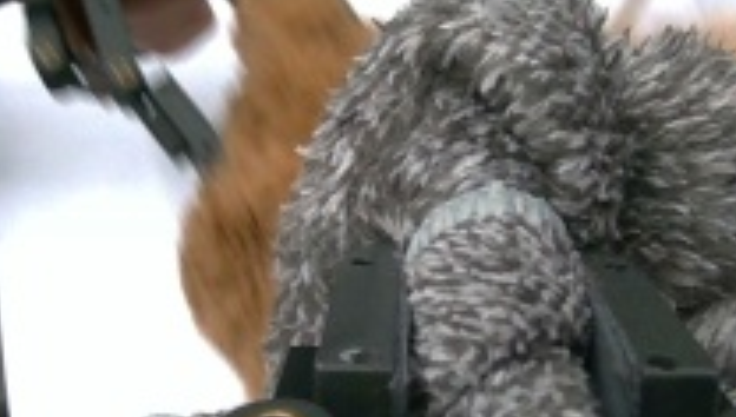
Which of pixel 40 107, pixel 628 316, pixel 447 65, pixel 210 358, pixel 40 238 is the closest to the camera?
pixel 628 316

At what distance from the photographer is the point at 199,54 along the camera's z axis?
46.8 centimetres

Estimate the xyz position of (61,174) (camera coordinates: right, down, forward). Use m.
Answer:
(-0.157, -0.017, 0.405)

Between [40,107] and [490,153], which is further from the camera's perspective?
[40,107]

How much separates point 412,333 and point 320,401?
0.052 ft

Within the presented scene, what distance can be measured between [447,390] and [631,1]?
42.0 cm

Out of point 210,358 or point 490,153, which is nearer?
point 490,153

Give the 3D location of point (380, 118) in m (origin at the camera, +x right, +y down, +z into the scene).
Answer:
(0.002, -0.013, 0.112)

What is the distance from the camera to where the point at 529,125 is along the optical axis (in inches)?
3.85

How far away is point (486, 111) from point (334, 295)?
0.111 ft

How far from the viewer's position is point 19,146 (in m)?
0.427

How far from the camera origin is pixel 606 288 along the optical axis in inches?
3.47

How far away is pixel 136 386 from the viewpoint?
304 mm

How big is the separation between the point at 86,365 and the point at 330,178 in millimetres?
236

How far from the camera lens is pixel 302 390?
0.082 meters

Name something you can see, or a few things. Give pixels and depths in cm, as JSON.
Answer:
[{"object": "grey fleece garment", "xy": [649, 217], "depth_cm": 11.4}]

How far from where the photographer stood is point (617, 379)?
0.078 m

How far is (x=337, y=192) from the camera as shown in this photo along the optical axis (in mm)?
115
